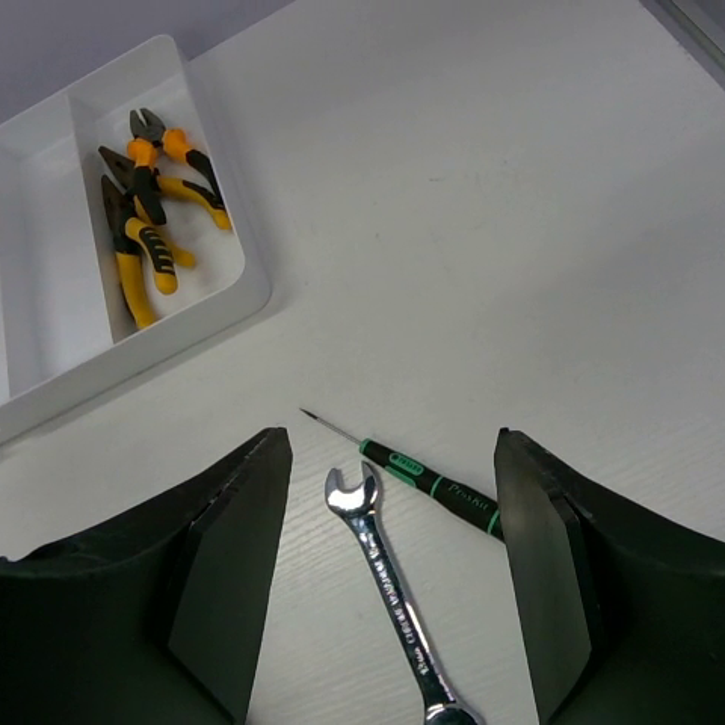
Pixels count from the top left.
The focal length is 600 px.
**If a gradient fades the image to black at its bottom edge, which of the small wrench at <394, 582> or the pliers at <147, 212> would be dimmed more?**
the small wrench

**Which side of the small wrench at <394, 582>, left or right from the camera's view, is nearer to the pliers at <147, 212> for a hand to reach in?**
left

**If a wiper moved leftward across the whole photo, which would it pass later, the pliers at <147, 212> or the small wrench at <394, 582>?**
the pliers

